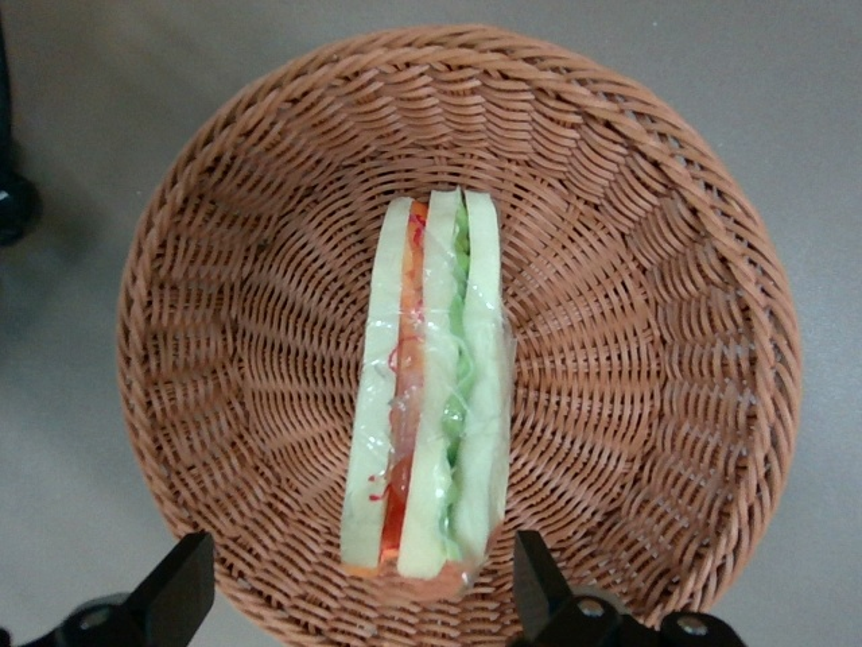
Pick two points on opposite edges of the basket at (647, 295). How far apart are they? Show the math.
True size: about 28.7 cm
Opposite edges: (117, 336), (798, 336)
Apparent size = 798 - 117 = 681 px
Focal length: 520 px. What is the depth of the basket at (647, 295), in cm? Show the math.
Depth = focal length * true size / apparent size = 520 * 28.7 / 681 = 21.9 cm
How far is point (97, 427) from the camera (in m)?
0.323
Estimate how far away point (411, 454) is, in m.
0.161
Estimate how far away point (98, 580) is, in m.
0.343
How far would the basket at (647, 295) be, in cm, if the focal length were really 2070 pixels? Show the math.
Depth = focal length * true size / apparent size = 2070 * 28.7 / 681 = 87.2 cm
